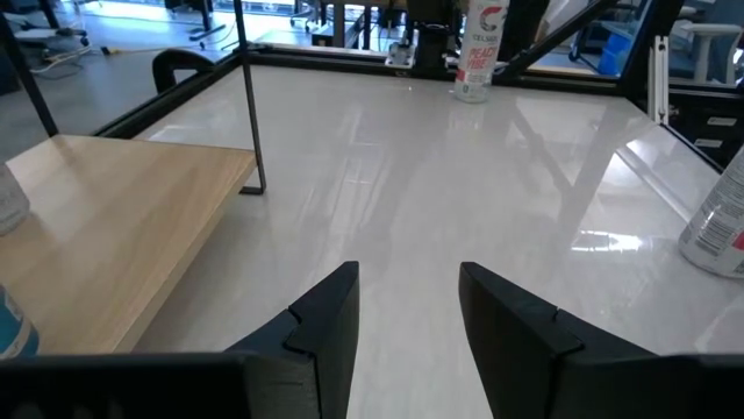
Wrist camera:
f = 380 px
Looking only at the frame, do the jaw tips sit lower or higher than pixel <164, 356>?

higher

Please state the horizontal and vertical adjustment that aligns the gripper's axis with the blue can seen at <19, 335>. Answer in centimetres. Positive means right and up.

[-15.6, -4.4]

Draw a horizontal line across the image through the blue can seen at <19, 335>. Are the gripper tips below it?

no

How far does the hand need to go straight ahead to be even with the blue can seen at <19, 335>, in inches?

1.1

